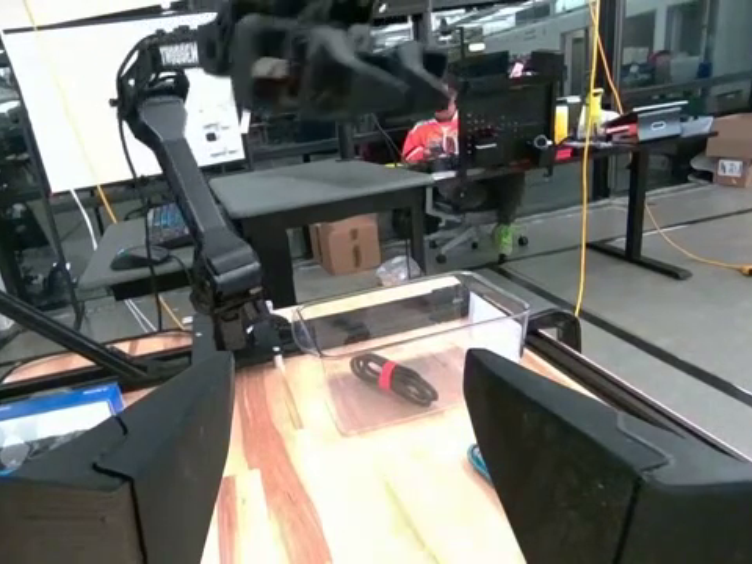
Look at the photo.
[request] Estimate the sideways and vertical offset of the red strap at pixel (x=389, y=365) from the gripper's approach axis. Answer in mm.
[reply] Right by 69mm / down by 202mm
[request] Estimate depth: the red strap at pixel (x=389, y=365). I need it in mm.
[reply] 508mm
